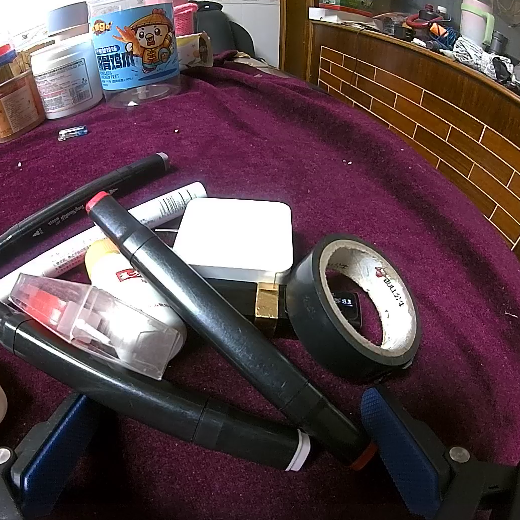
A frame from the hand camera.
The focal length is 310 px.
gripper aperture needed for the white charger near (x=226, y=237)? I need it in m. Number only.
0.048
Report the point-to-point distance between the black marker near (x=19, y=237) and the white charger near (x=226, y=237). I need it in m. Number only.
0.128
Give me the depth of the black marker near (x=19, y=237). I need it in m. Number only.
0.153
